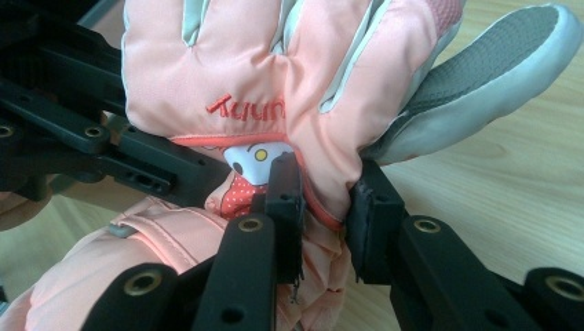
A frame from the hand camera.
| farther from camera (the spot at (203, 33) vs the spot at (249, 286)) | the spot at (203, 33) |
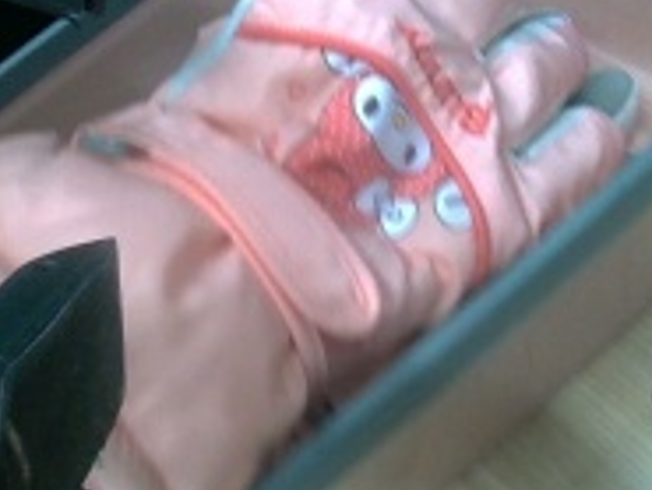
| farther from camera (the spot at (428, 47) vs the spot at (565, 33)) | the spot at (565, 33) |
